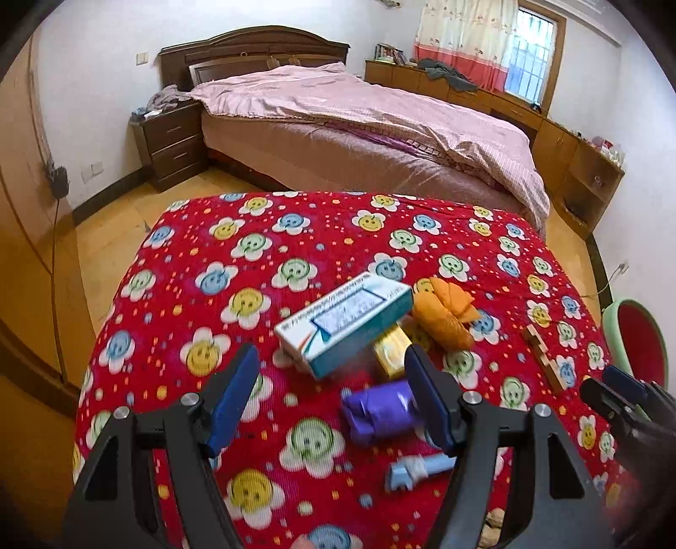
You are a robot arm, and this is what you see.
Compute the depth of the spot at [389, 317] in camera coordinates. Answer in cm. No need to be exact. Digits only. 17
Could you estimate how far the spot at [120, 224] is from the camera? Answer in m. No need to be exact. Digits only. 1.12
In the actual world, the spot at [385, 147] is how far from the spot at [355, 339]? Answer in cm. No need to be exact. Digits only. 83
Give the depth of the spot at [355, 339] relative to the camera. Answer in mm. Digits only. 156
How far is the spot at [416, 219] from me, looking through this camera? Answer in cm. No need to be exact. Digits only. 30
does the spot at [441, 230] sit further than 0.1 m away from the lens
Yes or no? Yes.
